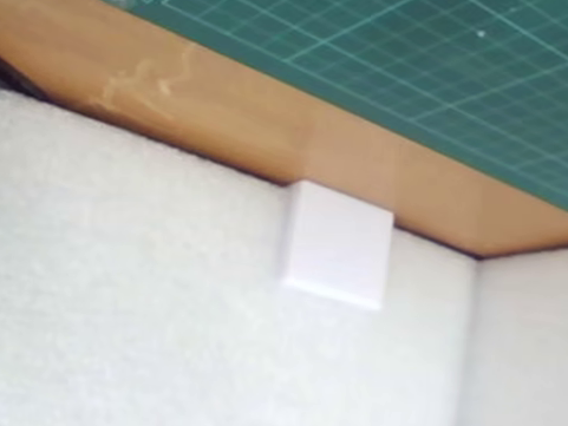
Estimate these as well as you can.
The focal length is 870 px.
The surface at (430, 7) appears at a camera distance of 31.8 cm.
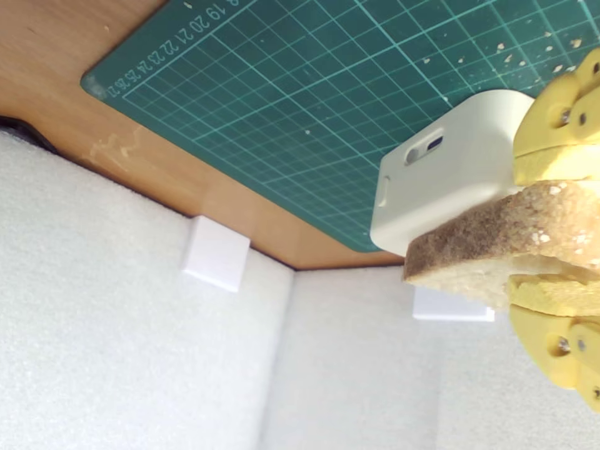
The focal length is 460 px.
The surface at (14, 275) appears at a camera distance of 37.0 cm.
